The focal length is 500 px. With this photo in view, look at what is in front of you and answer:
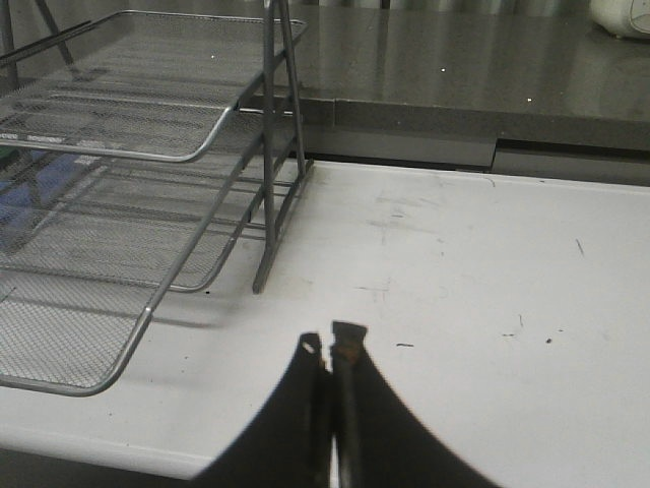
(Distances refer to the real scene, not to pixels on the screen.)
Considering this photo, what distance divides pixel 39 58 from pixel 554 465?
24.45 inches

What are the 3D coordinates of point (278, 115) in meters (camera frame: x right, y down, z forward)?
(-0.046, -0.126, 0.540)

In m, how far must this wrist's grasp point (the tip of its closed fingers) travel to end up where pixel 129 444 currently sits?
0.312

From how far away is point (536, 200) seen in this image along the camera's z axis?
65.4cm

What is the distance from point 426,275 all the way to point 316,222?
15.2cm

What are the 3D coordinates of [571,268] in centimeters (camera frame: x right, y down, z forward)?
(26.8, 3.9, 54.1)

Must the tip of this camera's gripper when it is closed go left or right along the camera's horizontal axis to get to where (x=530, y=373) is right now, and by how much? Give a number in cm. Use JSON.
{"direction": "right", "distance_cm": 17.3}

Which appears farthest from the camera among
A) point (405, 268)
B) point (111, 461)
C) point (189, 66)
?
point (189, 66)

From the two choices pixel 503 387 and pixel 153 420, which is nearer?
pixel 153 420

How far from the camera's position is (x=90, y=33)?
2.001 feet

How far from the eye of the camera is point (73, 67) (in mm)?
573

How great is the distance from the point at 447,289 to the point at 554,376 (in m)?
0.128

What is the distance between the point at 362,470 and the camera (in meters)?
0.064

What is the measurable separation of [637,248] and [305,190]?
1.312 ft

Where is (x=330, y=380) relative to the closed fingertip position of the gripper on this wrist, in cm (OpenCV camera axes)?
(-0.1, -0.5, -2.4)

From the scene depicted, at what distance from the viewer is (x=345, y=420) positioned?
7.9 cm

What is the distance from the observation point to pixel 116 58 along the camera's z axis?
611 millimetres

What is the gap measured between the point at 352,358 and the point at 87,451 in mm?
346

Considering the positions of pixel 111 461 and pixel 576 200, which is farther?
pixel 576 200

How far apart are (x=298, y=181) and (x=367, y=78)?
0.217m

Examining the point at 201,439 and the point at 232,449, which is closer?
the point at 232,449

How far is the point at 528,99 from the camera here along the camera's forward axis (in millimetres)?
689

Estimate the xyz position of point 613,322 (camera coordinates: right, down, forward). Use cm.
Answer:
(27.5, 8.5, 47.5)

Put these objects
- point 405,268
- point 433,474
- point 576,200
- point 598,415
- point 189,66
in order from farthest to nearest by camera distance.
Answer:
point 576,200
point 189,66
point 405,268
point 598,415
point 433,474

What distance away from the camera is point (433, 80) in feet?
2.453

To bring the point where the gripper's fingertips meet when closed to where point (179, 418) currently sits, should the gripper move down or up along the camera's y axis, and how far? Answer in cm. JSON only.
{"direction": "down", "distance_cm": 11.0}

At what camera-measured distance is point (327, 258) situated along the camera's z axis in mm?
551
